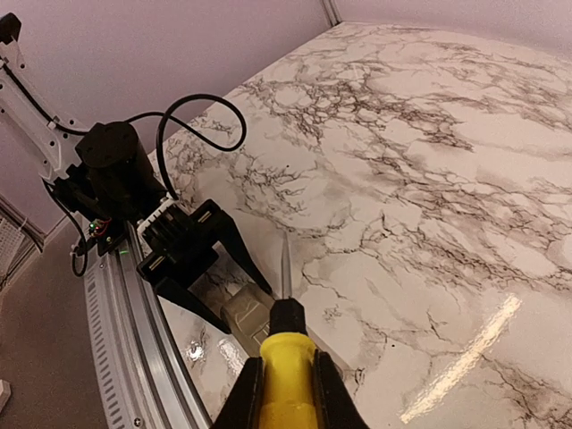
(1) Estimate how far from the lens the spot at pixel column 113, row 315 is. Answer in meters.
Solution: 0.362
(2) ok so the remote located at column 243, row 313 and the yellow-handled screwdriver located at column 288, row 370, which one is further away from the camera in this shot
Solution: remote
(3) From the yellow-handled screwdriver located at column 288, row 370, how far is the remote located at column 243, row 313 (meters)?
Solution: 0.190
